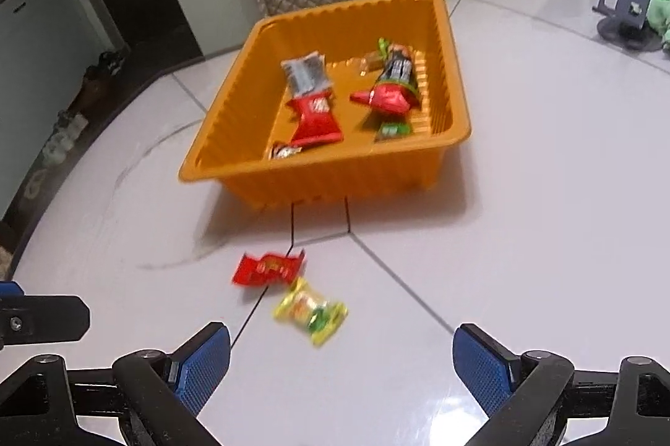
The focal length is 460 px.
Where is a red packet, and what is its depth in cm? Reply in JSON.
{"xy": [272, 268], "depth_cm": 31.3}
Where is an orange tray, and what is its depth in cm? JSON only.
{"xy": [251, 117], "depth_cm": 42.9}
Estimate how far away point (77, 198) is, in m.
0.48
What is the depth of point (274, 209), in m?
0.38
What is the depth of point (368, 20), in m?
0.48
